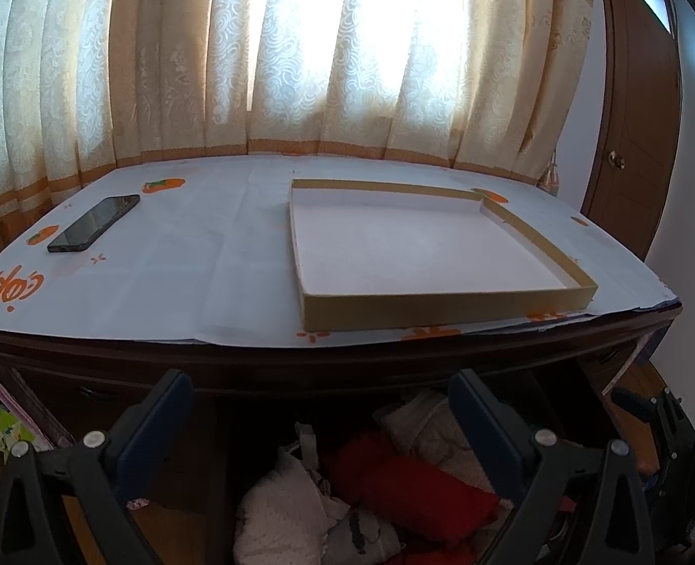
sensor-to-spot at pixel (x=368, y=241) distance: 0.313 meters
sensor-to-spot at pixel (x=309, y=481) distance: 0.201 meters
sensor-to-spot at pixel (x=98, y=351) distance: 0.158 meters
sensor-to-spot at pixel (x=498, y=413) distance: 0.077 meters
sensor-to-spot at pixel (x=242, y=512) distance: 0.166 meters
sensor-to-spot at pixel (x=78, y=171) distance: 0.494 meters
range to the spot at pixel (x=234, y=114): 0.551 meters
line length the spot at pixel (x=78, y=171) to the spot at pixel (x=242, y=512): 0.783 meters
